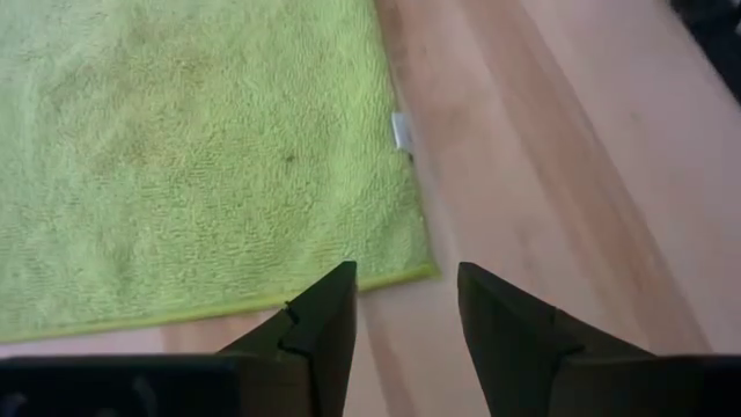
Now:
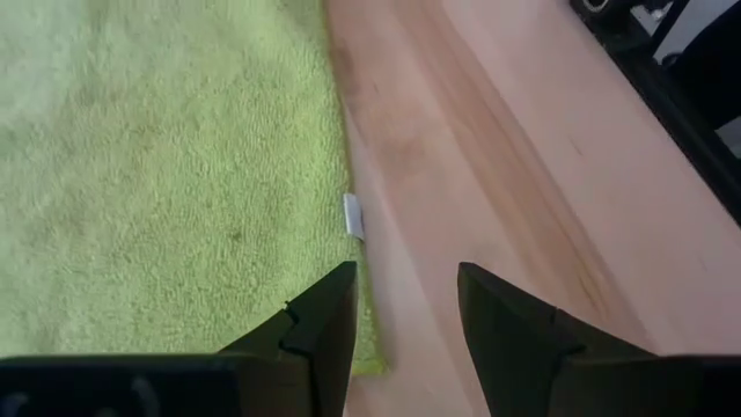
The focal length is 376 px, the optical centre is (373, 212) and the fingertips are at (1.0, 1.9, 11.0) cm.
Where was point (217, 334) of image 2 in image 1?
[276, 246]
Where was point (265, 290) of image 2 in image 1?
[320, 205]
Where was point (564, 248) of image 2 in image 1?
[613, 226]
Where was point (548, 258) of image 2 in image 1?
[595, 235]
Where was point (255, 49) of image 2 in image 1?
out of view
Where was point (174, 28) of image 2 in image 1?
out of view
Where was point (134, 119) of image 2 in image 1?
[185, 56]
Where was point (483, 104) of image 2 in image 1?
[538, 73]
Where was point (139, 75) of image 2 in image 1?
[185, 15]
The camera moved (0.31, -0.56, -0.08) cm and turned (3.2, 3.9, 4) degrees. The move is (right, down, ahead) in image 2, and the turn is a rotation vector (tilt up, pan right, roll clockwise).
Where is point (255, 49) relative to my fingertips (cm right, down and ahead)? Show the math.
Match in image 1: out of view, so can't triangulate
Estimated depth ≈ 20.9 cm
Right of the camera = (x - centre x) × depth / focal length = (255 - 373) × 20.9 / 376 = -6.6 cm
Down from the camera = (y - centre y) × depth / focal length = (49 - 212) × 20.9 / 376 = -9.1 cm
From the fingertips = (right, down, depth) - fingertips = (-6.6, -9.1, 20.9) - (1.0, 1.9, 11.0) = (-7.6, -11.0, 9.9) cm
If I closed now, would that point be between the fingertips? no
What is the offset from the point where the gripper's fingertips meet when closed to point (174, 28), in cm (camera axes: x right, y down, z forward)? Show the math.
Match in image 1: out of view, so can't triangulate
Estimated depth ≈ 21.7 cm
Right of the camera ≈ -11.7 cm
Down from the camera ≈ -10.7 cm
From the fingertips = (right, down, depth) - fingertips = (-11.7, -10.7, 21.7) - (1.0, 1.9, 11.0) = (-12.7, -12.6, 10.7) cm
If I closed now, would that point be between the fingertips? no
